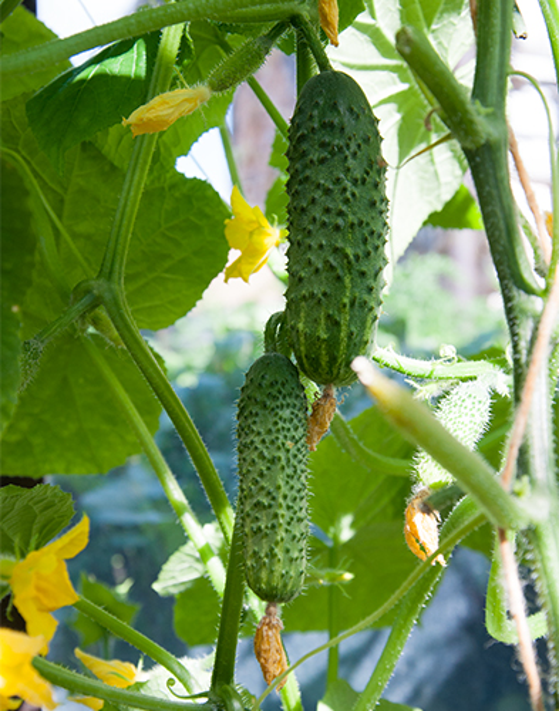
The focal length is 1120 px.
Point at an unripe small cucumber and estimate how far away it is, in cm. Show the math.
Location: (334, 228)
Endpoints: (332, 384), (337, 71)
Size in pixels = sqrt((337 - 332)**2 + (384 - 71)**2) = 313 px
Physical size ~ 10.9 cm
Distance from the camera = focal length * physical size / size in pixels = 1120 * 10.9 / 313 = 39.0 cm
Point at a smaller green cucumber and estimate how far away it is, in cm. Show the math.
Location: (273, 478)
Endpoints: (270, 353), (276, 600)
Size in pixels = sqrt((276 - 270)**2 + (600 - 353)**2) = 247 px
Physical size ~ 8.7 cm
Distance from the camera = focal length * physical size / size in pixels = 1120 * 8.7 / 247 = 39.4 cm
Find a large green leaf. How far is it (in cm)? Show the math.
Location: (91, 95)
Endpoints: (37, 138), (158, 37)
Size in pixels = sqrt((158 - 37)**2 + (138 - 37)**2) = 158 px
Physical size ~ 6.4 cm
Distance from the camera = focal length * physical size / size in pixels = 1120 * 6.4 / 158 = 45.4 cm
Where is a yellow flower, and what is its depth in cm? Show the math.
Location: (47, 582)
Endpoints: (27, 632), (84, 516)
Size in pixels = sqrt((84 - 27)**2 + (632 - 516)**2) = 129 px
Physical size ~ 4.1 cm
Distance from the camera = focal length * physical size / size in pixels = 1120 * 4.1 / 129 = 35.6 cm
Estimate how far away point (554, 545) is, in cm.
32.3
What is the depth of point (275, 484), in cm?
39.5
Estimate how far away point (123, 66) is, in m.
0.45
